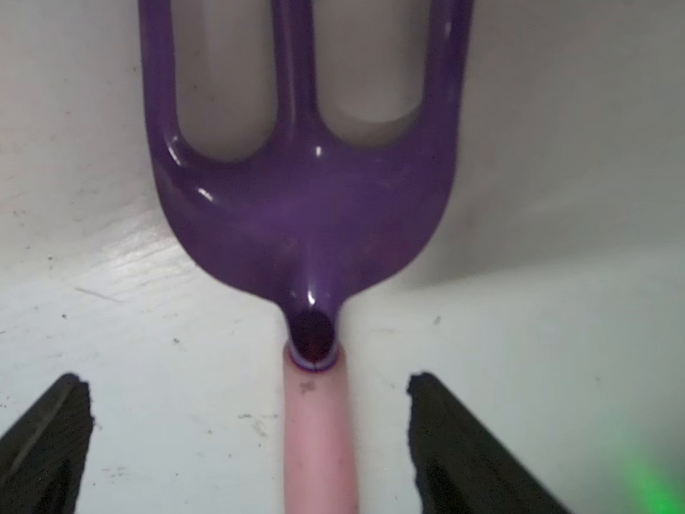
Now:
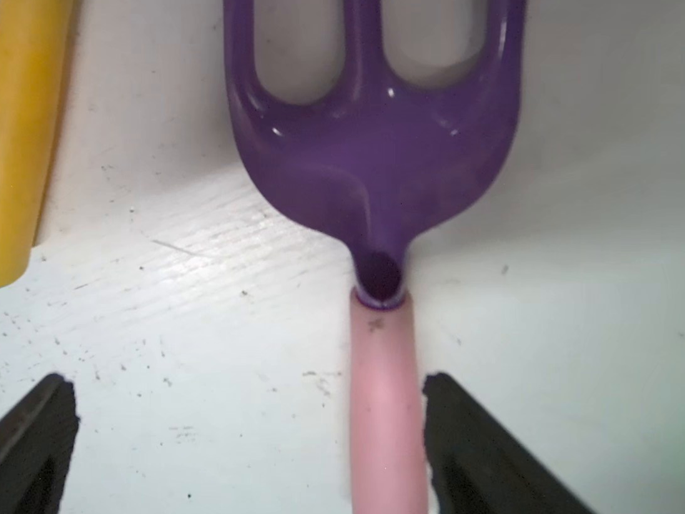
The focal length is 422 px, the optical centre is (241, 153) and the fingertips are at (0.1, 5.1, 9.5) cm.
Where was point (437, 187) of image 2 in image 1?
[372, 248]
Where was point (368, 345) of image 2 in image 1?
[300, 405]
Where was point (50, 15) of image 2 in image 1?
out of view
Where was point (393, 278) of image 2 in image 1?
[326, 339]
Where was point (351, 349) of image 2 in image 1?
[285, 403]
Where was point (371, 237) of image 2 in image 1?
[305, 298]
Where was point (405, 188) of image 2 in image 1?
[340, 249]
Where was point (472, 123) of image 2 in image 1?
[408, 184]
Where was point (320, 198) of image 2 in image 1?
[251, 260]
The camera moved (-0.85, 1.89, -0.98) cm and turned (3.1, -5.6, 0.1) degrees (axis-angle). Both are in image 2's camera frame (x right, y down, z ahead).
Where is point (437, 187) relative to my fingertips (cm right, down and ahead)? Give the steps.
In image 1: (372, 248)
Lens distortion: small
With the camera's turn undone = (372, 248) rotated by (-3.1, 5.6, -0.1) degrees = (421, 276)
Shift in y = 276 - 187 = 89 px
Pixels from centre = 276 - 153 = 123 px
Depth = (focal length · move down - pixels from centre · move ahead) / shift = (422 · 1.89 - 123 · (-0.98)) / 89 = (797.58 - (-120.54)) / 89 = 918.12 / 89 = 10.3 cm
Right of the camera = (x - centre x) · depth / focal length = (437 - 241) · 10.3 / 422 = 4.8 cm
Down from the camera = (y - centre y) · depth / focal length = (187 - 153) · 10.3 / 422 = 0.8 cm
From the fingertips = (right, down, depth) - fingertips = (4.8, 0.8, 10.3) - (0.1, 5.1, 9.5) = (4.7, -4.3, 0.8) cm
Is that point where the fingertips would close? no
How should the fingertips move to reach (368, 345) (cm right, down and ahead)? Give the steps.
In image 1: (300, 405)
Lens distortion: small
With the camera's turn undone = (300, 405) rotated by (-3.1, 5.6, -0.1) degrees = (346, 442)
Shift in y = 442 - 345 = 97 px
Pixels from centre = 442 - 153 = 289 px
Depth = (focal length · move down - pixels from centre · move ahead) / shift = (422 · 1.89 - 289 · (-0.98)) / 97 = (797.58 - (-283.22)) / 97 = 1080.8 / 97 = 11.1 cm
Right of the camera ≈ 3.3 cm
Down from the camera ≈ 4.7 cm
From the fingertips = (right, down, depth) - fingertips = (3.3, 4.7, 11.1) - (0.1, 5.1, 9.5) = (3.2, -0.4, 1.6) cm
Is that point where the fingertips would close? no
